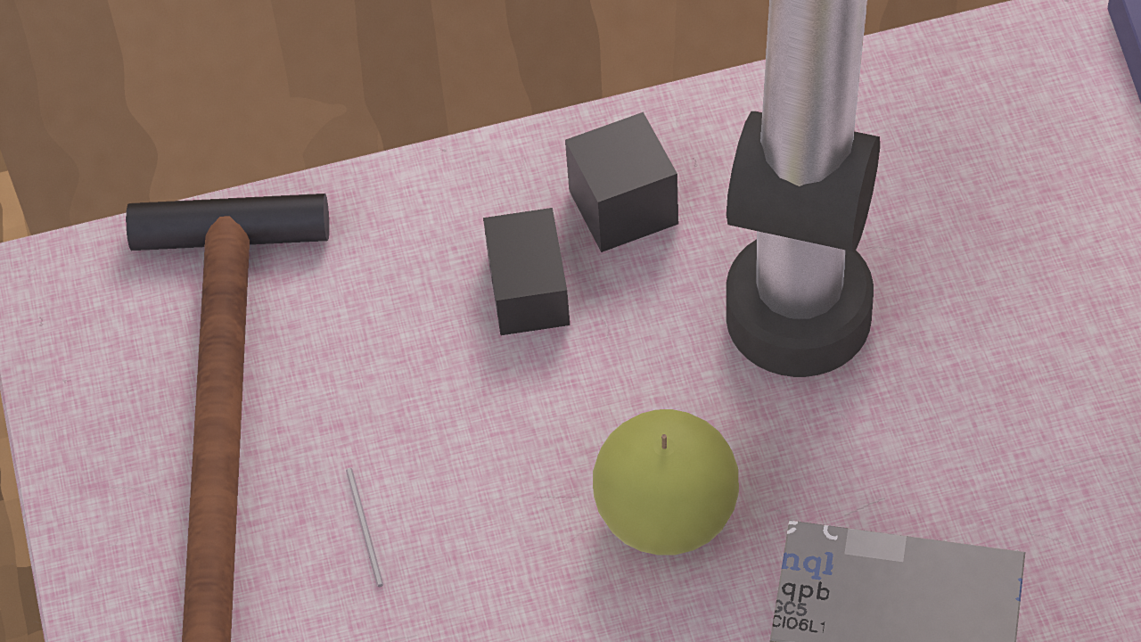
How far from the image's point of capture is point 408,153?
157.4cm

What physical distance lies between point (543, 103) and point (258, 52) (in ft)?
0.82

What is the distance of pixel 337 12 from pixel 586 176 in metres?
0.55

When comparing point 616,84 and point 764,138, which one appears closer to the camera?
point 764,138

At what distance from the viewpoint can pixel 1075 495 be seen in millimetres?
1428

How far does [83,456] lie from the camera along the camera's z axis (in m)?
1.47

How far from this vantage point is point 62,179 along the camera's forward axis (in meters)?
2.07

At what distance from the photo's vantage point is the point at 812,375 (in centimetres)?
147.2

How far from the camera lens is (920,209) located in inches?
60.42

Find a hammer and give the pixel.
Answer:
(220, 370)

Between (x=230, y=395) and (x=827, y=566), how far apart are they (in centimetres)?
34.3

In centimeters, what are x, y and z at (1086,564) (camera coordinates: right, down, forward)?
(26.3, 12.4, 140.5)

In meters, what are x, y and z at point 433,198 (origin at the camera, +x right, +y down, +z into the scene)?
(-0.077, -0.069, 1.555)

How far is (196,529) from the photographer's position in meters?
1.41

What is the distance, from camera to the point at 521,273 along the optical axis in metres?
1.48

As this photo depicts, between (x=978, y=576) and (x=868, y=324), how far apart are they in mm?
203

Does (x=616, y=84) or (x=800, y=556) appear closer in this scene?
(x=800, y=556)

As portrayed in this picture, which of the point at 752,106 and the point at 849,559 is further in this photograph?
the point at 752,106
